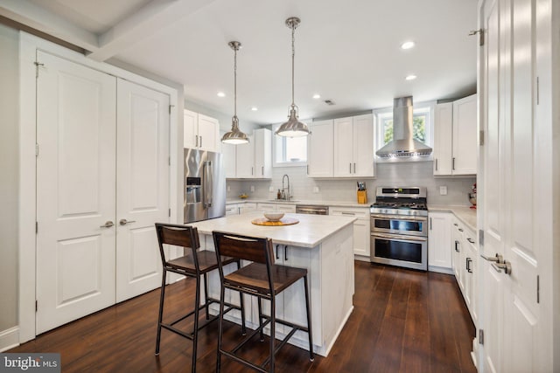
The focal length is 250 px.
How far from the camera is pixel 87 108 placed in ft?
7.97

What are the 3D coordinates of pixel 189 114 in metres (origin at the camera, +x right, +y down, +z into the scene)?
(-1.31, -1.04, 3.64)

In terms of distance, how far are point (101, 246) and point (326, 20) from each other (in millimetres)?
2974

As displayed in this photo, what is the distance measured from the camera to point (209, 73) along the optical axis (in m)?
3.07

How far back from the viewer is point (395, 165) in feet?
14.3

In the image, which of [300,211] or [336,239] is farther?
[300,211]

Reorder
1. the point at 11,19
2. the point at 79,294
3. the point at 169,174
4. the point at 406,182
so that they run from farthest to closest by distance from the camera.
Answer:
the point at 406,182, the point at 169,174, the point at 79,294, the point at 11,19

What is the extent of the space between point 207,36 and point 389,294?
3.29 meters

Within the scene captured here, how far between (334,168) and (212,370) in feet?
11.8

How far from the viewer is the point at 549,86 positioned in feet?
2.51

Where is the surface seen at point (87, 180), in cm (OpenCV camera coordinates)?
(-186, -6, 243)

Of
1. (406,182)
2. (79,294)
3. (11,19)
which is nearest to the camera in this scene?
(11,19)

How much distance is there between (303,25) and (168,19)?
3.48ft

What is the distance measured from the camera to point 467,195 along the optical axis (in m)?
3.89

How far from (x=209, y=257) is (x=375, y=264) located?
285cm

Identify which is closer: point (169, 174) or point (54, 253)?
point (54, 253)

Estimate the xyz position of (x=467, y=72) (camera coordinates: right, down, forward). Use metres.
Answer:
(2.22, -1.36, 2.99)

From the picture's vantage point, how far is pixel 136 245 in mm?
2852

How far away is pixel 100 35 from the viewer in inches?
89.3

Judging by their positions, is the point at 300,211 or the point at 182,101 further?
the point at 300,211

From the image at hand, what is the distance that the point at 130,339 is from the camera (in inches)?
81.5

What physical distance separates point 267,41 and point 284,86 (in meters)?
1.11

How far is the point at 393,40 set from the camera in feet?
7.66
